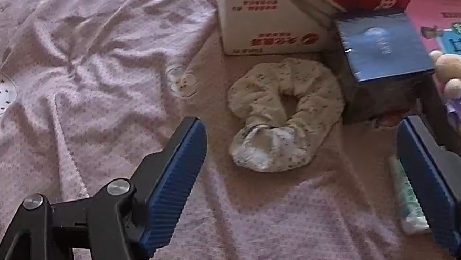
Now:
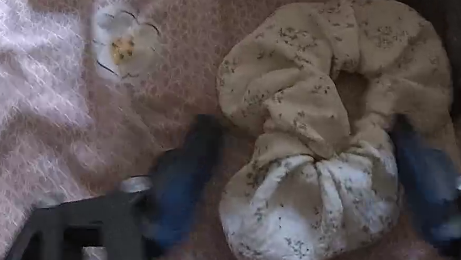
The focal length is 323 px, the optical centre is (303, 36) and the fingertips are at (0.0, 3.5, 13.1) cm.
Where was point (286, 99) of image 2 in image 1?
[258, 103]
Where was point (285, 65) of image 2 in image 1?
[258, 90]
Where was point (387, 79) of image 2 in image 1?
[305, 96]
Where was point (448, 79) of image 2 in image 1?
[339, 95]
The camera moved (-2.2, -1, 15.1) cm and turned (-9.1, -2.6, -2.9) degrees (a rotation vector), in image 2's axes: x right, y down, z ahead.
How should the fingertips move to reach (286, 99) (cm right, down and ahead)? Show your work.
Match in image 1: (258, 103)
Lens distortion: small
With the camera's turn undone = (258, 103) rotated by (9.1, 2.6, 2.9) degrees = (272, 49)
Disparity in y = 49 - 99 = -50 px
Pixels from centre = 49 - 36 = 13 px
Depth = (focal length · move down - pixels from centre · move ahead) / disparity = (323 · (-1) - 13 · 15.1) / (-50) = (-323 - 196.3) / (-50) = -519.3 / (-50) = 10.4 cm
Right of the camera = (x - centre x) · depth / focal length = (286 - 303) · 10.4 / 323 = -0.5 cm
Down from the camera = (y - centre y) · depth / focal length = (99 - 36) · 10.4 / 323 = 2.0 cm
From the fingertips = (right, down, depth) - fingertips = (-0.5, 2.0, 10.4) - (0.0, 3.5, 13.1) = (-0.5, -1.5, -2.7) cm
Between the fingers? no
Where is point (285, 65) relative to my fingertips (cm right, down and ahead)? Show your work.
Match in image 1: (258, 90)
Lens distortion: too large to triangulate
Depth ≈ 11.2 cm
Right of the camera = (x - centre x) · depth / focal length = (285 - 303) · 11.2 / 323 = -0.6 cm
Down from the camera = (y - centre y) · depth / focal length = (65 - 36) · 11.2 / 323 = 1.0 cm
From the fingertips = (right, down, depth) - fingertips = (-0.6, 1.0, 11.2) - (0.0, 3.5, 13.1) = (-0.6, -2.5, -1.9) cm
Between the fingers? no
